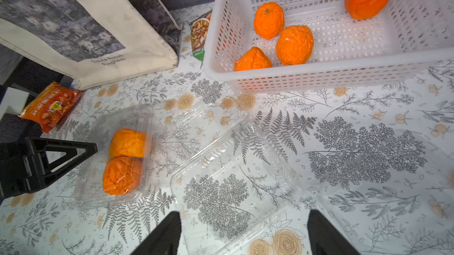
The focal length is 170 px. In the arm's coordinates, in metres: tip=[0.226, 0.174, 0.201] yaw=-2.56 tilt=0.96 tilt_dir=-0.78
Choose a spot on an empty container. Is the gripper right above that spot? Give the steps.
Empty container: pixel (233, 179)
Spot straight below the gripper: (278, 217)
Offset right in the picture ≈ -0.073 m
Offset up in the picture ≈ 0.053 m
Picture right, in the arm's axes = (cos(yaw), sin(yaw)) = (cos(-2.56), sin(-2.56)) = (-0.836, -0.549)
Picture up, in the arm's axes = (-sin(yaw), cos(yaw)) = (0.549, -0.836)
Move = offset right · picture right + offset up · picture up = -0.073 · (-0.836, -0.549) + 0.053 · (0.549, -0.836) = (0.090, -0.004) m
Target = tip + move = (0.226, 0.174) + (0.090, -0.004) = (0.316, 0.170) m
Length of the move = √(0.090² + (-0.004)²) = 0.090 m
Lined up (within 0.02 m)? 0.090 ≥ 0.02, so no
